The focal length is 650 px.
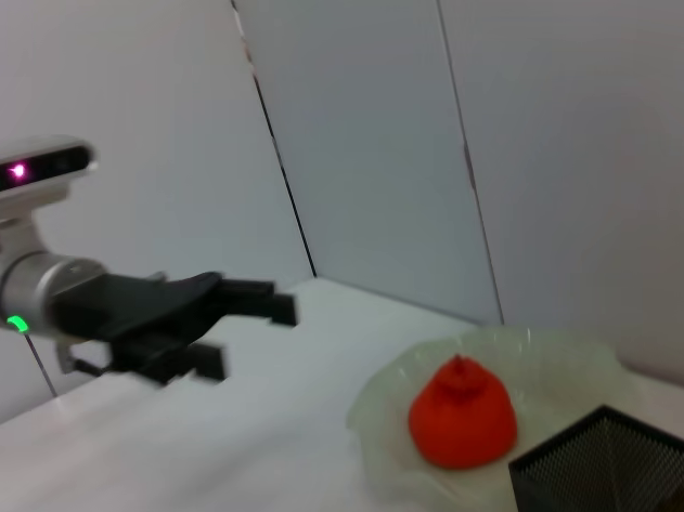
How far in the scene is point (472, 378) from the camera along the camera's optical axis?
0.51m

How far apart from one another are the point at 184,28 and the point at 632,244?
63.8 centimetres

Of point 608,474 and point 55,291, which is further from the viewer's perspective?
point 55,291

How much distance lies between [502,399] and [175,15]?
0.66 metres

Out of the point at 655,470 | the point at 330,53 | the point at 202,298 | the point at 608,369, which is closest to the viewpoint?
the point at 655,470

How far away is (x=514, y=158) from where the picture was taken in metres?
0.60

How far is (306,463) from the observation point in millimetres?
575

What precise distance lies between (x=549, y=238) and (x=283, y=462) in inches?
12.37

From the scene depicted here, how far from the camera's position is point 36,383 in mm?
852

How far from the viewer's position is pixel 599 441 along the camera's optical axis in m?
0.37

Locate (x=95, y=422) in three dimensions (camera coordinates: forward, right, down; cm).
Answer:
(75.8, -28.0, 19.0)

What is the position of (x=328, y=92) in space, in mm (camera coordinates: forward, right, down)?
(806, -16, -201)

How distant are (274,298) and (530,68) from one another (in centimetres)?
29.0

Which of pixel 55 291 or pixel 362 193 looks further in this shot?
pixel 362 193

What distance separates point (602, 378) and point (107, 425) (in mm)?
528

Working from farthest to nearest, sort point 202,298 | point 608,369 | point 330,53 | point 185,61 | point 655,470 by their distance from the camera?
point 185,61
point 330,53
point 608,369
point 202,298
point 655,470

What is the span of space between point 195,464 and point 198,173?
438 mm

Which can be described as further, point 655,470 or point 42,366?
point 42,366

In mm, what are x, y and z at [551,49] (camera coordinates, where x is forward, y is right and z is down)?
(524, 166, -164)

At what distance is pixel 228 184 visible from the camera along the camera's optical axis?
0.95 meters

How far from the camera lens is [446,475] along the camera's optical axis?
504mm

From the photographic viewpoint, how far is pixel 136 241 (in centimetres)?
89.3

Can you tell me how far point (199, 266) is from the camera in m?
0.94
